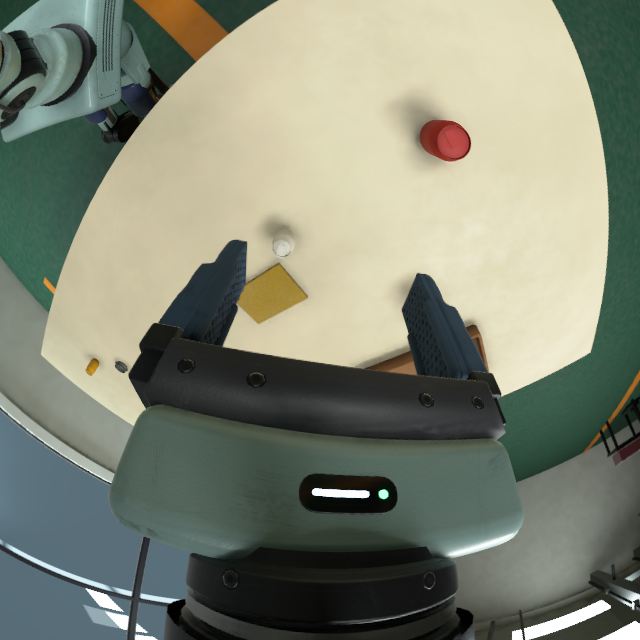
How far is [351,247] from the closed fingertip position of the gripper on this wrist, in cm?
31.1

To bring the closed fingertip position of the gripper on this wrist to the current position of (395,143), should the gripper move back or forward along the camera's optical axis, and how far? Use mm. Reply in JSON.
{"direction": "forward", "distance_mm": 171}

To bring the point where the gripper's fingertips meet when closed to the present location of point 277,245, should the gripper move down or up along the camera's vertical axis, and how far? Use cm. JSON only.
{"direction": "up", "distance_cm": 8.9}

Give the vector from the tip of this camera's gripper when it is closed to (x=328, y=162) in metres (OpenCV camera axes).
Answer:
(0.007, -0.204, 0.199)

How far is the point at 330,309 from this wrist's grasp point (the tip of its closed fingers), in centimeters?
38.4

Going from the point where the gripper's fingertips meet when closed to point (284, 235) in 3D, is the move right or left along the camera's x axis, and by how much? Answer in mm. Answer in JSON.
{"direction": "left", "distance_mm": 60}

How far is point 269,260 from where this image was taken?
0.47m

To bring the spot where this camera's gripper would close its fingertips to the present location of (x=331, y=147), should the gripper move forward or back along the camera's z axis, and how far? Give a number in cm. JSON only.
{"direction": "forward", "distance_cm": 18.4}

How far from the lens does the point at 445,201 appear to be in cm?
37.3

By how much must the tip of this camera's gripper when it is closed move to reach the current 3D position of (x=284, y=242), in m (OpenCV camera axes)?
(-0.059, -0.093, 0.247)

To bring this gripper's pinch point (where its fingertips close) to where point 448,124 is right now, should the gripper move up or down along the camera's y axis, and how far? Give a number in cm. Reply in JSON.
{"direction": "up", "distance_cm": 21.0}

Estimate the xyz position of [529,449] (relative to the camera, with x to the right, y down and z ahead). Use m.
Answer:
(3.586, 2.216, 3.323)

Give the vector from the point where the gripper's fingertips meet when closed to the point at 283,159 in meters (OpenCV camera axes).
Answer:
(-0.059, -0.211, 0.198)

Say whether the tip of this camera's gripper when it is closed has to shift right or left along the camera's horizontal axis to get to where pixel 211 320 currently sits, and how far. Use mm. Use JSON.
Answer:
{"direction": "left", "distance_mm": 45}

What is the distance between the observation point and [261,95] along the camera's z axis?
0.28m

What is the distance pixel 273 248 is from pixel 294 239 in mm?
36

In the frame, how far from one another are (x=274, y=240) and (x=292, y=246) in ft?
0.10

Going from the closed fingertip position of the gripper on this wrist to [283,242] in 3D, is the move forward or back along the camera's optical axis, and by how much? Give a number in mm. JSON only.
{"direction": "forward", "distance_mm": 247}

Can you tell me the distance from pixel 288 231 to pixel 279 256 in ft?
0.14

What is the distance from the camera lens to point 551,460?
4175mm
